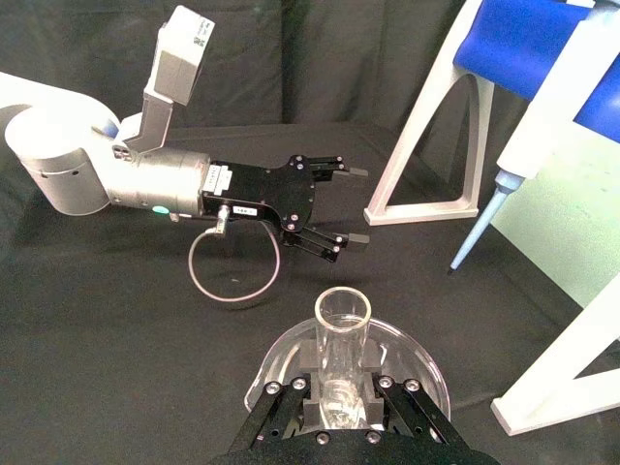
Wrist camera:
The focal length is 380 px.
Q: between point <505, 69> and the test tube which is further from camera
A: Point <505, 69>
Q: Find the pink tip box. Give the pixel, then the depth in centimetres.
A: Not found
